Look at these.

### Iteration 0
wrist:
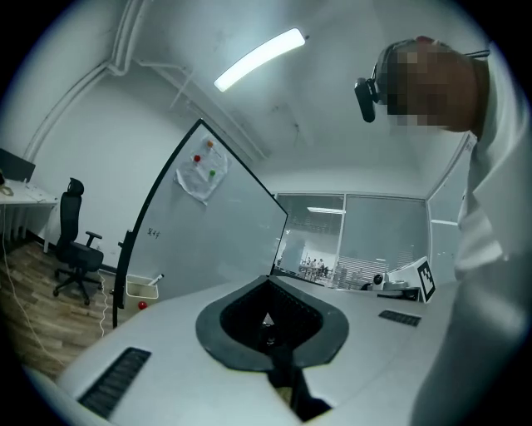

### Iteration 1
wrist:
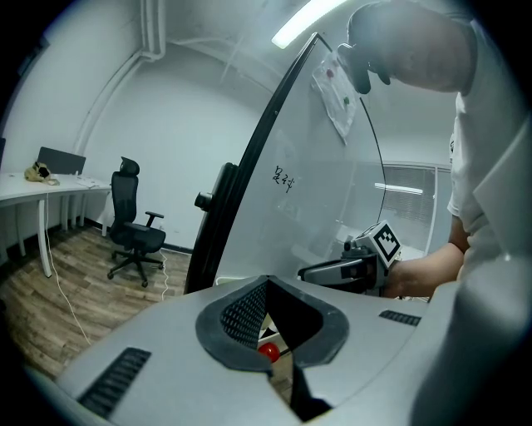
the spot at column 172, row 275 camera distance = 1.29 m
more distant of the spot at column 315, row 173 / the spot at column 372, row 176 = the spot at column 372, row 176
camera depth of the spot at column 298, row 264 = 0.30 m
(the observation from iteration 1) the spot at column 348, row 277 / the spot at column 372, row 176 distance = 0.63 m
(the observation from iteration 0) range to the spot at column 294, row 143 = 2.69 m
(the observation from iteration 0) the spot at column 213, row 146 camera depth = 0.57 m
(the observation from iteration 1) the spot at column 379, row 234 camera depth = 0.17 m
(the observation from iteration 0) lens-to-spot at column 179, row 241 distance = 0.49 m
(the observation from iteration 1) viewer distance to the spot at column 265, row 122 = 0.17 m
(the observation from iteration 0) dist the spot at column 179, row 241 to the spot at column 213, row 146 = 0.49 m
